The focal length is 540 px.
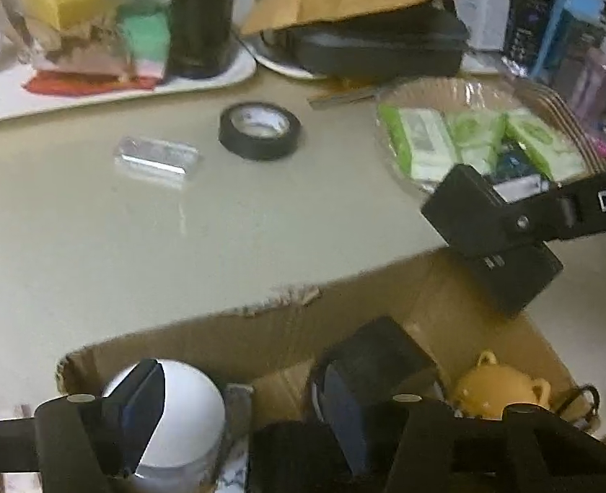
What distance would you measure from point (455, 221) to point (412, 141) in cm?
22.9

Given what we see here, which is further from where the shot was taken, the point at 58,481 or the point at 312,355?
the point at 312,355

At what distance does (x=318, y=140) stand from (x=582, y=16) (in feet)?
1.376

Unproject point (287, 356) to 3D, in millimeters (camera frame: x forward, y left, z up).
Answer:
(295, 8, -61)

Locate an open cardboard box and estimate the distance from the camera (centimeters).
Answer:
(482, 319), 29.7 centimeters

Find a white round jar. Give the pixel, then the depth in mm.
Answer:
(179, 424), 207 mm

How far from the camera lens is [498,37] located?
68.3cm

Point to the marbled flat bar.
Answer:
[231, 481]

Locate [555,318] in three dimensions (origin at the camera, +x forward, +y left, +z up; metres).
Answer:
(0.386, -0.199, -0.055)

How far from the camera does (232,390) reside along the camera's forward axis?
28.2cm

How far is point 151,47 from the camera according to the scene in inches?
18.52

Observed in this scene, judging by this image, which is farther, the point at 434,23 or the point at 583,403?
the point at 434,23

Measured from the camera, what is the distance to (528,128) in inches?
20.34

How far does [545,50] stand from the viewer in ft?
2.157

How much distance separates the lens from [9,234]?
0.343m

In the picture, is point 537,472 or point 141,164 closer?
point 537,472

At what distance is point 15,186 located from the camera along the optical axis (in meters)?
0.376

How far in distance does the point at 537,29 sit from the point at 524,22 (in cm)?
2.3

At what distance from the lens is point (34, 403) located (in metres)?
0.262

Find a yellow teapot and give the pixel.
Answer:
(500, 395)

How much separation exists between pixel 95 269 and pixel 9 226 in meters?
0.081
